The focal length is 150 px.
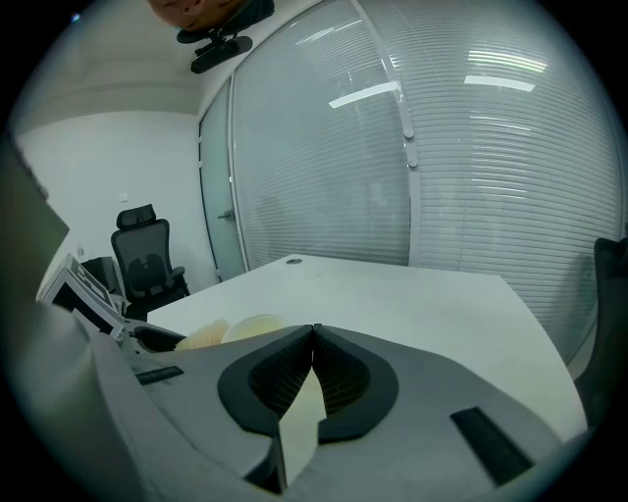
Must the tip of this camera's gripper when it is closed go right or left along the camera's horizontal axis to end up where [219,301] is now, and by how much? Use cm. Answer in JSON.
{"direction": "left", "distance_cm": 23.9}

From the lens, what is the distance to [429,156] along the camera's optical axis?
349 millimetres

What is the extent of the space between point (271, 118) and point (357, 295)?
3.140ft

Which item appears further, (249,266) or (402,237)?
(249,266)

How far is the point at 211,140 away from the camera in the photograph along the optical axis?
3.573 ft

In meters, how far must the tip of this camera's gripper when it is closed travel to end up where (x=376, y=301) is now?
0.228

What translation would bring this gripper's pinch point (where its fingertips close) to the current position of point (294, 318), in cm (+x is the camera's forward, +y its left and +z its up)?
(15.6, 3.2, -7.7)

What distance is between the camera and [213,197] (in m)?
1.258

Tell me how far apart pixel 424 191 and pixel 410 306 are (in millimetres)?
366

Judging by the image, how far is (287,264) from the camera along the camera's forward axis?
0.573 m

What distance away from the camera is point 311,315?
268mm

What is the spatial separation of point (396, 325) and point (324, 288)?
0.189 meters

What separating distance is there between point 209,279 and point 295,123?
1895 millimetres

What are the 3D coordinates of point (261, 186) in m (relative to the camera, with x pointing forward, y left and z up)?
(0.808, 0.318, 0.371)

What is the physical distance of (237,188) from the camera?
3.143ft

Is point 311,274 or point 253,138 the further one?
point 253,138

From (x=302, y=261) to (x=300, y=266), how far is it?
0.053m

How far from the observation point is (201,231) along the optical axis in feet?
4.961

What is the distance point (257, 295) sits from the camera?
1.161ft

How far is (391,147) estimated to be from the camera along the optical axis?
0.409m

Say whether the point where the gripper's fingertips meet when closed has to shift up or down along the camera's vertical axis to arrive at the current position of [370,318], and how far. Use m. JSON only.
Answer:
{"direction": "down", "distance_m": 0.069}

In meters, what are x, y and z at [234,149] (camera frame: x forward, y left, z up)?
(0.891, 0.601, 0.741)

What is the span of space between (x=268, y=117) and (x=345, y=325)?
1.023 m

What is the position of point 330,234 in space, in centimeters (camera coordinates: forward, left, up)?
(63.7, -6.5, 6.4)

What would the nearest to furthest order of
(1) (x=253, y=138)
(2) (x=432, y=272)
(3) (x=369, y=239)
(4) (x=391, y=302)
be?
(4) (x=391, y=302) → (2) (x=432, y=272) → (3) (x=369, y=239) → (1) (x=253, y=138)

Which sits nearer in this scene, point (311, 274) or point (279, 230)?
point (311, 274)

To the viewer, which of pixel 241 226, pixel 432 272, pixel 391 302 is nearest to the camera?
pixel 391 302
